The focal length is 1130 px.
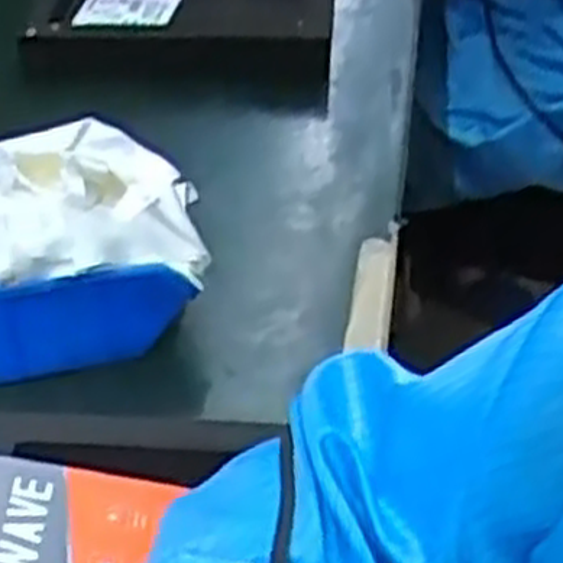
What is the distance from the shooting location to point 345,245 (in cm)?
66.0

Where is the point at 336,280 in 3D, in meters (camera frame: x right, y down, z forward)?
(0.030, 0.000, 0.637)

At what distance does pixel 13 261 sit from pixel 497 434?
0.850 feet

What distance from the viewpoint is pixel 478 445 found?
348mm

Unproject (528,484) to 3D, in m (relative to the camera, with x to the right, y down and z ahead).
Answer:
(0.071, 0.059, 0.333)

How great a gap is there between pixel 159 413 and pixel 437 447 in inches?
7.88

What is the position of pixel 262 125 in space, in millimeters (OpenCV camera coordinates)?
(-13, -99, 729)

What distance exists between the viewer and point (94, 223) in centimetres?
52.9

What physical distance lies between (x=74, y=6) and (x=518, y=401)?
550 mm

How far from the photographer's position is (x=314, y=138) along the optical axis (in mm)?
728

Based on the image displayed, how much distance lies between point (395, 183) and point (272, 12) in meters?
0.170

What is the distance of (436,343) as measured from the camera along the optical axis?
1.397 metres

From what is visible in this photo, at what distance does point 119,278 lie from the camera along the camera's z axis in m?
0.528

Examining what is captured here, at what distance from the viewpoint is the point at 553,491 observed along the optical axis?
1.072 ft

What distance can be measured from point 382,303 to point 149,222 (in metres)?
0.133

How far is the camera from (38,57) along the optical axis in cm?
75.3

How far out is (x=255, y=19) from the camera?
30.30 inches
